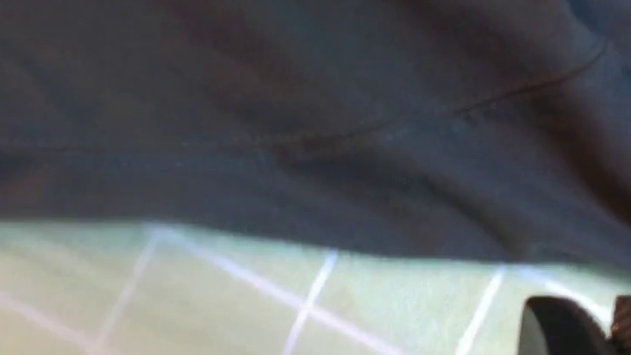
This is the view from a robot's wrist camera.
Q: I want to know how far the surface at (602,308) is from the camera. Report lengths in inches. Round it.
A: Maybe 9 inches.
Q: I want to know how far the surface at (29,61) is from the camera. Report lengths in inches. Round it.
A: Maybe 8 inches.
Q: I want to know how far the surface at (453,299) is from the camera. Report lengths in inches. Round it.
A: Maybe 9 inches.
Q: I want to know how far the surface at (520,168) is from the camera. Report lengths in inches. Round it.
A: Maybe 9 inches.
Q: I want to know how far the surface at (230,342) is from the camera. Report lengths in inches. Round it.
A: Maybe 9 inches.
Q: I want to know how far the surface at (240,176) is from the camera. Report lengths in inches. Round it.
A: Maybe 9 inches.
